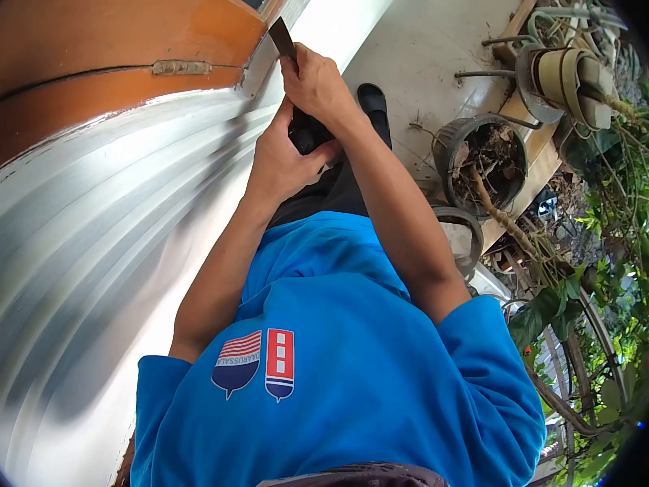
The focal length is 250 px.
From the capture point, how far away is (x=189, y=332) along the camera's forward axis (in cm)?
28.8

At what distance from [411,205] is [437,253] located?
68 millimetres

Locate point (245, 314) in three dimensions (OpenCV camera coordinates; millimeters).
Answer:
(-111, 103, 336)

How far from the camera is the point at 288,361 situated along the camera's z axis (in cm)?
21.4

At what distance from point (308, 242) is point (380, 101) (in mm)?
821

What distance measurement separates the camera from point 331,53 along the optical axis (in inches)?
20.99

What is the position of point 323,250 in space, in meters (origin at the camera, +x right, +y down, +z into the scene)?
(-0.001, 0.010, 0.382)

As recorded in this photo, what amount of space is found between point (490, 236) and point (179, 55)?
1399 mm

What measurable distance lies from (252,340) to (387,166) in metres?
0.230

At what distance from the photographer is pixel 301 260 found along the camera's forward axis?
14.58 inches

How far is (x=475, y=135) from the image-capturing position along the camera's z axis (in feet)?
2.095

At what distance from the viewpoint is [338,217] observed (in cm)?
43.6

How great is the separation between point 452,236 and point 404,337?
0.606 metres

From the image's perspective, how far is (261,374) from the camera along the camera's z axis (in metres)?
0.194

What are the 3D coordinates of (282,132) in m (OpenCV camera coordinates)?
(-0.045, -0.125, 0.258)

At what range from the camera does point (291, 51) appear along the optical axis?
9.44 inches

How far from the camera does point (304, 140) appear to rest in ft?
0.888

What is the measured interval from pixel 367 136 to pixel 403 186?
67mm

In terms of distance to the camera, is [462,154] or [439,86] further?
[439,86]
